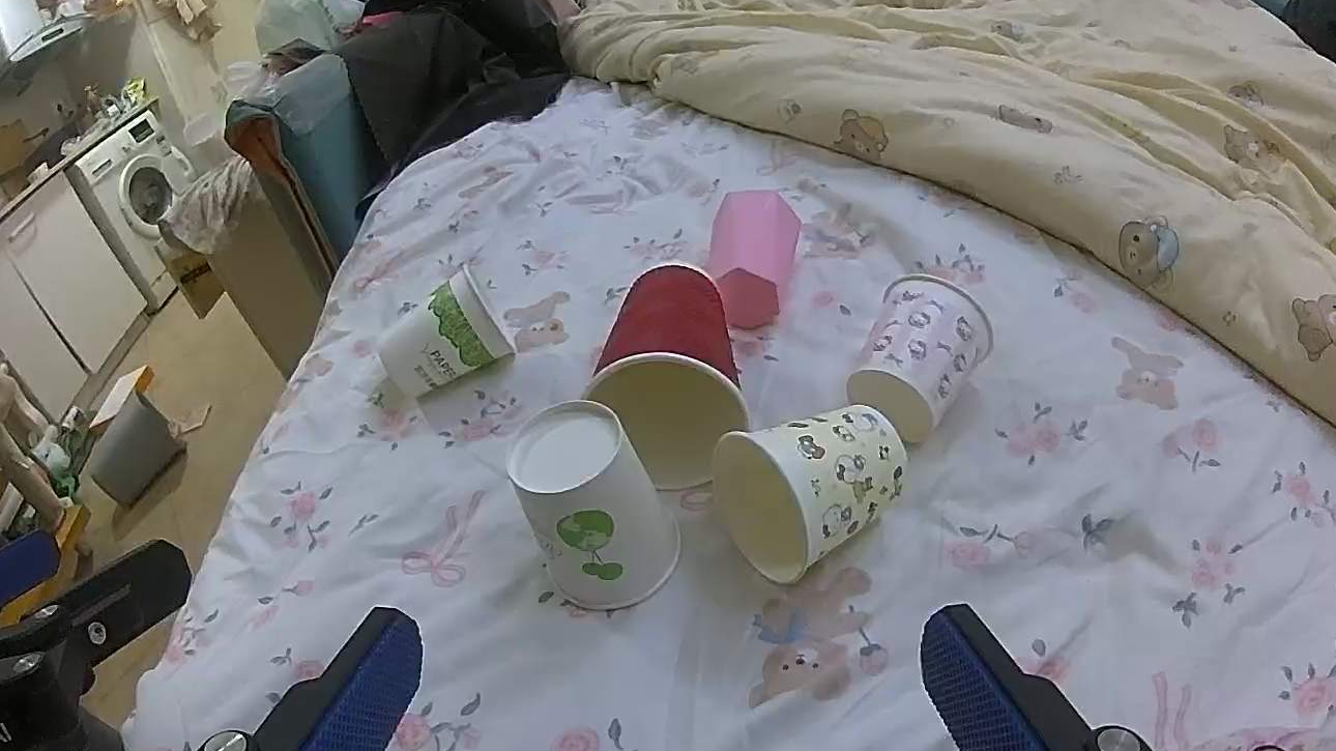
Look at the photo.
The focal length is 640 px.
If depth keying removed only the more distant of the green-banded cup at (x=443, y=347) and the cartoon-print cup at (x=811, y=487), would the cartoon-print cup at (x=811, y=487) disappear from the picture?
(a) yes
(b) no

b

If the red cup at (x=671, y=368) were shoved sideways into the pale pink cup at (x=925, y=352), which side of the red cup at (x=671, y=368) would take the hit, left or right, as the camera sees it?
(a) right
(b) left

a

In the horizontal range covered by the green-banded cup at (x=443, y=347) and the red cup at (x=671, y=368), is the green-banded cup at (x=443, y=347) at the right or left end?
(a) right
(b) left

b

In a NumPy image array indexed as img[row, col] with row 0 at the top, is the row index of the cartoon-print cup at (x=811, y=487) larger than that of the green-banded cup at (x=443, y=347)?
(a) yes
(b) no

a

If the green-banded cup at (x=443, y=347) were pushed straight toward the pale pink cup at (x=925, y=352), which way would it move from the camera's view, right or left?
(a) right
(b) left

a

